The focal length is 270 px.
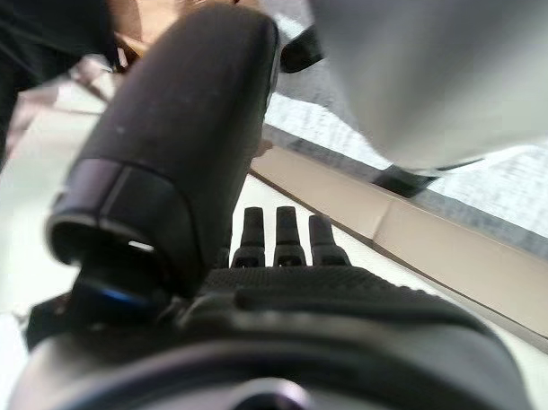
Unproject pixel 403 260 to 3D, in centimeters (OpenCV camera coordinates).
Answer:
(16.3, 7.0, 36.3)

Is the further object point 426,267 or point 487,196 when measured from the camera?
point 487,196

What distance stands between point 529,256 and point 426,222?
0.11 meters

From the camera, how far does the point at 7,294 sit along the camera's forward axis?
382 millimetres

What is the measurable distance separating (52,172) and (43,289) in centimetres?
19.6

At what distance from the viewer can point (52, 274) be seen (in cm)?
36.8

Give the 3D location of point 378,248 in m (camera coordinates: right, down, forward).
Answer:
(0.137, 0.058, 0.375)

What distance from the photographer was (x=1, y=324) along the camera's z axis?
1.246ft

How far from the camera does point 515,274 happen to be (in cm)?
33.6

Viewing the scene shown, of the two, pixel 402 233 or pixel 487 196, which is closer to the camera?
pixel 402 233

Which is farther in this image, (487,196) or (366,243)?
(487,196)

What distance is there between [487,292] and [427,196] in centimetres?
25.5

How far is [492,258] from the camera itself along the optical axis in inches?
13.53

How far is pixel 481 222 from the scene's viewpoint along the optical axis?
53.8cm

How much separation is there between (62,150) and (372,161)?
61.1 centimetres

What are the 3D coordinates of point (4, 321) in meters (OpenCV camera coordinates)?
(-0.409, 0.178, 0.378)

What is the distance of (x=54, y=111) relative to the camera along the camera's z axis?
1.694 ft

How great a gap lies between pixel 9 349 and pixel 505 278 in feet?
2.20

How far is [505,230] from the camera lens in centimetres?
52.9

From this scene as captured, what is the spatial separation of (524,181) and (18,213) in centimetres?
85.6

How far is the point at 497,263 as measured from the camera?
342mm
